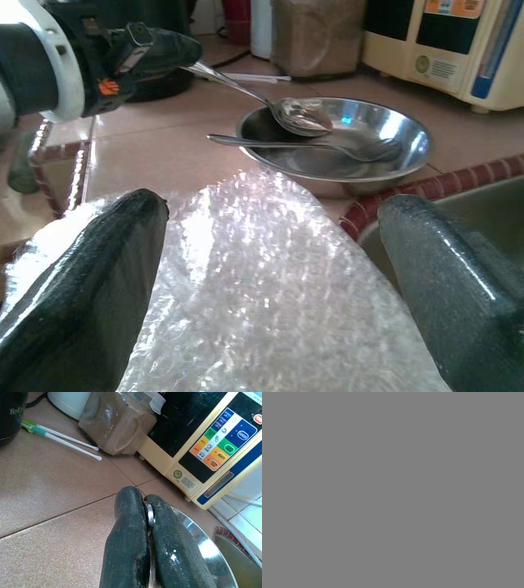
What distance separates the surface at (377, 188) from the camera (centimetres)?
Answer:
24.2 cm
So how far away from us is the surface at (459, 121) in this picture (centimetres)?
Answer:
36.0 cm
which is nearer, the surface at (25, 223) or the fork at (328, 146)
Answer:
the fork at (328, 146)
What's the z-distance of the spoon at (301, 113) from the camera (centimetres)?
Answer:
33.4 cm
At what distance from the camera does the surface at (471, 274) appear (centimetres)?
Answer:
6.2 cm
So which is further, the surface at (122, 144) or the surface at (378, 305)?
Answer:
the surface at (122, 144)
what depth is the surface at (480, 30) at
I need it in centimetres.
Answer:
31.6 cm
